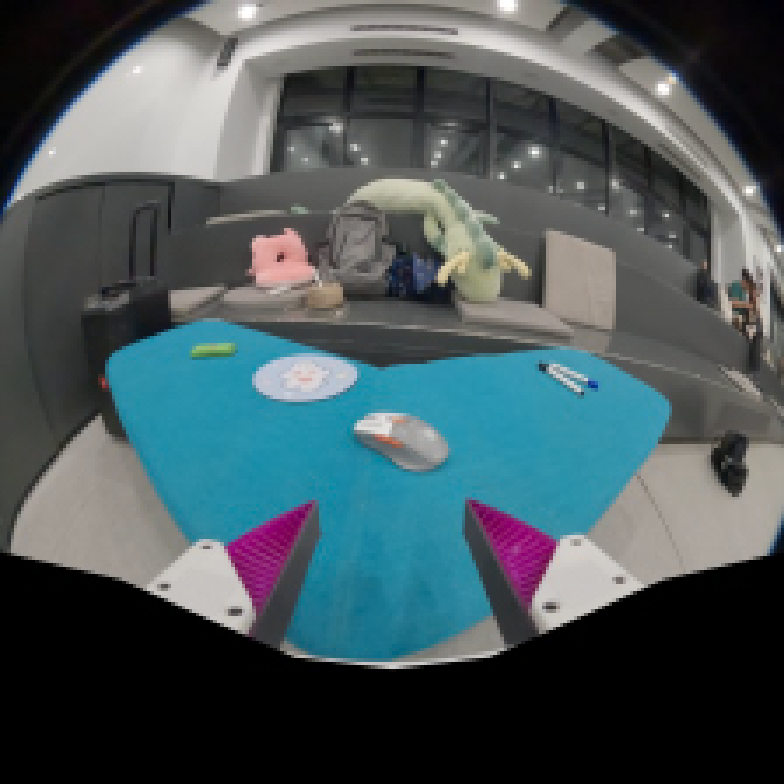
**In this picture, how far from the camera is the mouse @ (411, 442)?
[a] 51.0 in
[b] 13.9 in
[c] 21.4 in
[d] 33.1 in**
b

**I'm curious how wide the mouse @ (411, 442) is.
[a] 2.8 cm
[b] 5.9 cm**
b

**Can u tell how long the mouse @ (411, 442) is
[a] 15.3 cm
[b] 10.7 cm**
b

